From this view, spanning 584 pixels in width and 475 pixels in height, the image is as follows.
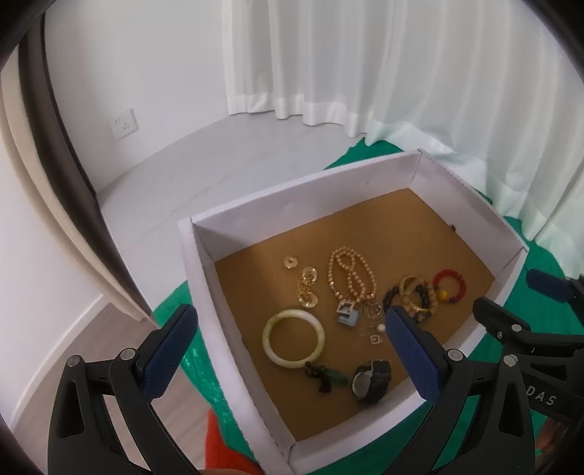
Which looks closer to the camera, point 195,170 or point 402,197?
point 402,197

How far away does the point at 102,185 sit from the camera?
1.855 feet

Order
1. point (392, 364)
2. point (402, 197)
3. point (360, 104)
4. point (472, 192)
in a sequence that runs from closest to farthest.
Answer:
point (392, 364)
point (472, 192)
point (402, 197)
point (360, 104)

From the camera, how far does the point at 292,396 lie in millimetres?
212

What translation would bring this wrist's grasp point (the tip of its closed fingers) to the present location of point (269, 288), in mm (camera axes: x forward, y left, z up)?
(176, 29, -30)

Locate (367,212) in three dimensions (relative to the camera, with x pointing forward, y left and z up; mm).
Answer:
(397, -141, 52)

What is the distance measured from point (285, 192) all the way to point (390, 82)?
0.444 meters

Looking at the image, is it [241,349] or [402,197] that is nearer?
[241,349]

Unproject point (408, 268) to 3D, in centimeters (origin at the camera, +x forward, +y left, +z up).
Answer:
(32.0, -18.7, -4.2)

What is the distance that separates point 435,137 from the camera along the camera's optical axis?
474 millimetres

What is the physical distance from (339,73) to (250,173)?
443mm

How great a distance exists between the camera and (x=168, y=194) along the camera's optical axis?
0.493 m

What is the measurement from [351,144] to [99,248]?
845 millimetres

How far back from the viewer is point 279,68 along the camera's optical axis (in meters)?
0.596

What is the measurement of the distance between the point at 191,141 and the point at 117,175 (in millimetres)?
302

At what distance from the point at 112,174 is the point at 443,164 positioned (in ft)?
3.148

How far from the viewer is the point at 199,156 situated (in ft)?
1.984

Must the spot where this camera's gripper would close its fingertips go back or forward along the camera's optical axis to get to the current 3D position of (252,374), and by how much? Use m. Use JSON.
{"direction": "forward", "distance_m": 0.067}

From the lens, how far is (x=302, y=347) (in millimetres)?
252

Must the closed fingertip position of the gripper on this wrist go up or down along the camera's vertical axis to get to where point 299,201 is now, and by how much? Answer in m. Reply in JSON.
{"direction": "up", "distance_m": 0.094}

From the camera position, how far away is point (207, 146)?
25.39 inches

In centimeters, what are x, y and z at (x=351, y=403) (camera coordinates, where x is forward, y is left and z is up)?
(20.3, -7.0, -18.6)

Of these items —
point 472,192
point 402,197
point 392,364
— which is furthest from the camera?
point 402,197

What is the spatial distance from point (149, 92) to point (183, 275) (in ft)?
2.147

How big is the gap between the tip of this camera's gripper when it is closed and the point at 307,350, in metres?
0.153

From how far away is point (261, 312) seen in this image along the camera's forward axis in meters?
0.284

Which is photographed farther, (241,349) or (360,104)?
(360,104)
